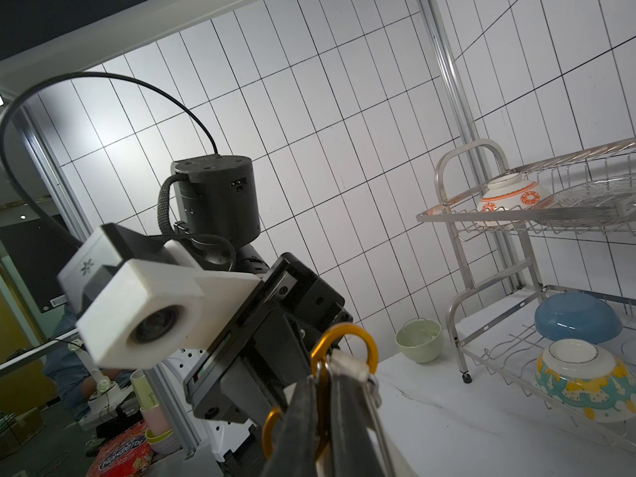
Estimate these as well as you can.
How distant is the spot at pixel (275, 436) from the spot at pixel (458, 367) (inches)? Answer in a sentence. Measured in 3D, the distance from the spot at pixel (458, 367) to the spot at pixel (275, 436) is 24.3 inches.
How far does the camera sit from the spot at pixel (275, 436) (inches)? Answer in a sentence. The photo places the spot at pixel (275, 436) at a depth of 3.9 inches.
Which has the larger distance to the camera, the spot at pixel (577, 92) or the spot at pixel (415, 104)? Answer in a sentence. Between the spot at pixel (577, 92) and the spot at pixel (415, 104), the more distant from the lens is the spot at pixel (415, 104).
